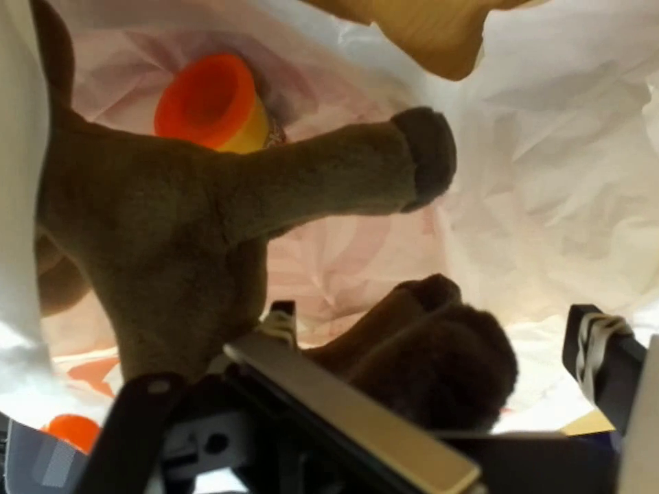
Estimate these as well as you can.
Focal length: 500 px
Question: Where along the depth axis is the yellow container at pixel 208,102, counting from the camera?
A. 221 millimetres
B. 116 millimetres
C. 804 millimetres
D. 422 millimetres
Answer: A

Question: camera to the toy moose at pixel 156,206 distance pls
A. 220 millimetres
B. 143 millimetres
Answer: B

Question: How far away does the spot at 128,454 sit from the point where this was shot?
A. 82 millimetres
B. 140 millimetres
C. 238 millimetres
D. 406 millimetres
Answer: A

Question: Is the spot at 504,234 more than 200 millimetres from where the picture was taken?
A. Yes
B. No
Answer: A

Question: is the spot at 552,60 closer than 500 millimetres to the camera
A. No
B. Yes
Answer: B

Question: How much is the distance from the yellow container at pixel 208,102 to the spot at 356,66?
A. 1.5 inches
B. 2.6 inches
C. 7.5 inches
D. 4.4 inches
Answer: B

